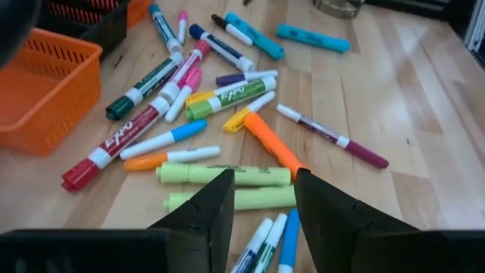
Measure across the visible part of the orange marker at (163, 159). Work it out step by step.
Physical size ≈ 8.8 cm
Opposite edges: (124, 166), (220, 150)
Size in pixels = √((220 − 124)² + (166 − 150)²) = 97 px
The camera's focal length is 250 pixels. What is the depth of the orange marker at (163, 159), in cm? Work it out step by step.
Distance from the camera = focal length × physical size ÷ size in pixels = 250 × 8.8 ÷ 97 = 22.7 cm
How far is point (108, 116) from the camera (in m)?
0.245
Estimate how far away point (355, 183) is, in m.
0.251
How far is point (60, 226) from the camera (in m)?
0.188
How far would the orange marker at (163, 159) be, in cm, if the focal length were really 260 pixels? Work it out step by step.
Distance from the camera = focal length × physical size ÷ size in pixels = 260 × 8.8 ÷ 97 = 23.6 cm
